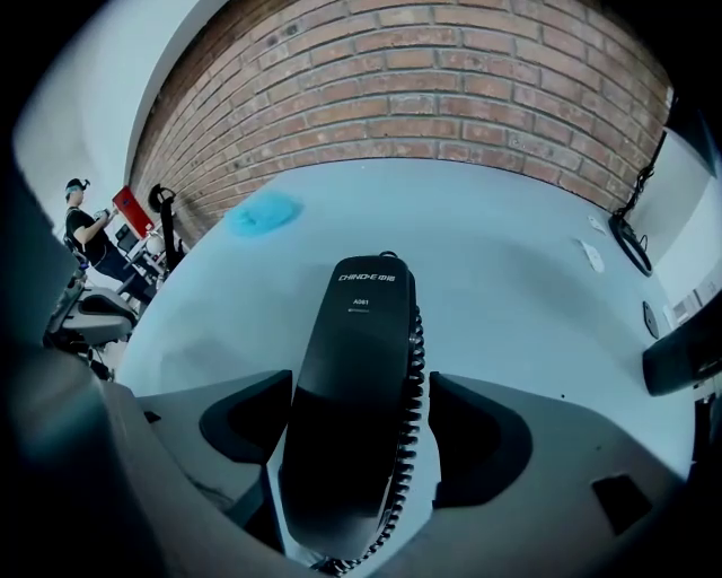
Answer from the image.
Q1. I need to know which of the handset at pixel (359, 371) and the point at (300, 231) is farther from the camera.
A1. the point at (300, 231)

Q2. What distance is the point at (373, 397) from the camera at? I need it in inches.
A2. 2.6 in

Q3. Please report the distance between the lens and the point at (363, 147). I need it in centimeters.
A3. 41.7 cm

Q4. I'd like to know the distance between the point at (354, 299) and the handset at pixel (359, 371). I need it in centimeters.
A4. 3.9 cm

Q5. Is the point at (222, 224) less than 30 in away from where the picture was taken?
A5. yes

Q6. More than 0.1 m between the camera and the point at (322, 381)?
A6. no

